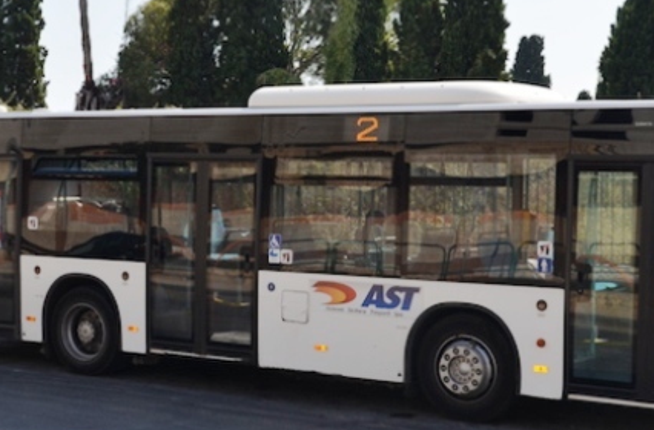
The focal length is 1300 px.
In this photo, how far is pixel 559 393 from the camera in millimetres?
10960

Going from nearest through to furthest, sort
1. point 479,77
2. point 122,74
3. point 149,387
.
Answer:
point 149,387
point 479,77
point 122,74

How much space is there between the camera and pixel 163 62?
208ft

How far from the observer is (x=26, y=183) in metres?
14.5

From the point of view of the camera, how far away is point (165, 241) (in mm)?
13341

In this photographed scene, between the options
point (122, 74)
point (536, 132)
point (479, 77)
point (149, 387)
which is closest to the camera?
point (536, 132)

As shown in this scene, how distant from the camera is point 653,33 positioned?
48.4 m

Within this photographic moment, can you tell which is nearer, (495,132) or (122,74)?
(495,132)

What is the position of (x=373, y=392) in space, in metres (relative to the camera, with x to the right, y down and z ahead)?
(0.48, 1.81, 13.32)

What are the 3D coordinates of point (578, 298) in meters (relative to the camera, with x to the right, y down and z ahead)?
(2.09, 0.70, 10.83)

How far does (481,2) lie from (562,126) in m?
35.5

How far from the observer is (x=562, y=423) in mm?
11654

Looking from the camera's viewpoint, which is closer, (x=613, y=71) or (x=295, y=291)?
(x=295, y=291)

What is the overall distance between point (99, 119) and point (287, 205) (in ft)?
8.81

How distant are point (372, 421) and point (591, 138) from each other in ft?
10.4

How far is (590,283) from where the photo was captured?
424 inches

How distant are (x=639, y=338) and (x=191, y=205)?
4865 millimetres

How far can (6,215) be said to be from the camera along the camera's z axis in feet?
47.9

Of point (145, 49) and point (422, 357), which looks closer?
point (422, 357)

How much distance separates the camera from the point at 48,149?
14.3 meters

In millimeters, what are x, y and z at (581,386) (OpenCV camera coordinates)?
(2124, 1431, 10853)

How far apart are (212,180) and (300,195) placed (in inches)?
43.5

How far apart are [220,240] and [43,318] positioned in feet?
8.57
